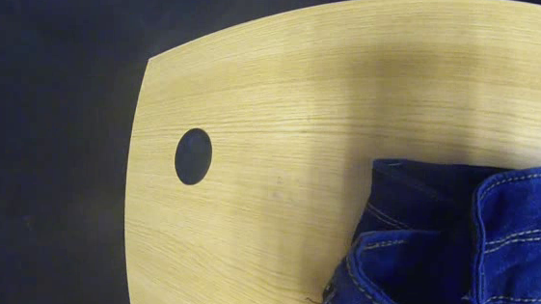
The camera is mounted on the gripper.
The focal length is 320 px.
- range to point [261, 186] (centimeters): 21.2
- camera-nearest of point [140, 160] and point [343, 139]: point [343, 139]
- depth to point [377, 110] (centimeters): 17.2
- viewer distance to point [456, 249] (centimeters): 11.7
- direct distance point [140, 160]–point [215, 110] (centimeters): 12.5
